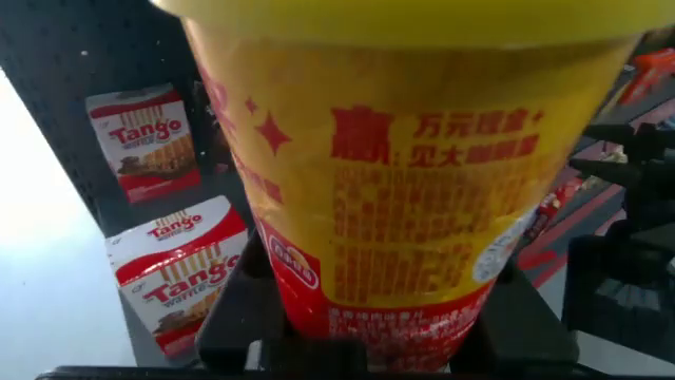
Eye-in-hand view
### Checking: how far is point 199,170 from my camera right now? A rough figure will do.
around 49 cm

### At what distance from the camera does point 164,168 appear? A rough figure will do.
around 45 cm

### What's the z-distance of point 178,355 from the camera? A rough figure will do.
around 33 cm

